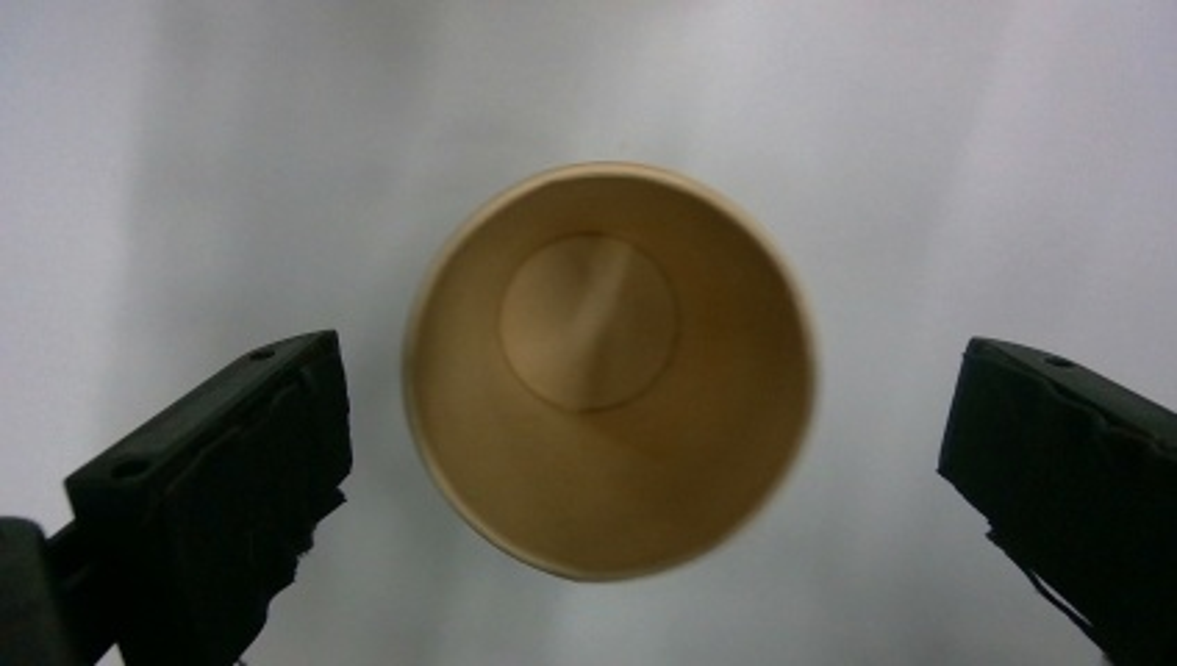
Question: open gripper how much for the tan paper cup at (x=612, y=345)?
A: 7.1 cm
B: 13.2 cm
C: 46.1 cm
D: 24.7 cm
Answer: A

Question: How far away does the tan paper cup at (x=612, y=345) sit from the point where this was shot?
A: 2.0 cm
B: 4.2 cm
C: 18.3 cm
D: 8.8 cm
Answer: C

